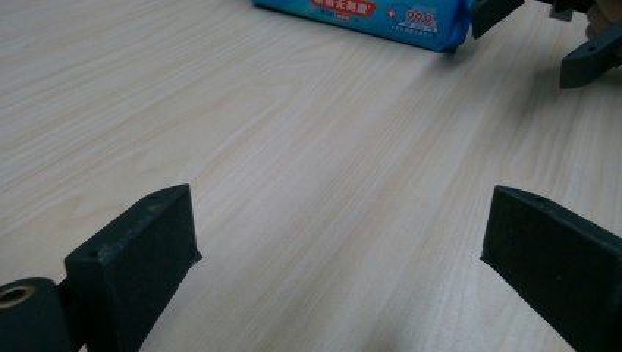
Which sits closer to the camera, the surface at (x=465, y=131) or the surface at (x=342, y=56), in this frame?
surface at (x=465, y=131)

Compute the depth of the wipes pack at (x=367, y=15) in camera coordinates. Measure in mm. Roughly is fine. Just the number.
266

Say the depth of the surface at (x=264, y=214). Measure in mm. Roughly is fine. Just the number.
159

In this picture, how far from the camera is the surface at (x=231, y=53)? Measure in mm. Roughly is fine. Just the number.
253

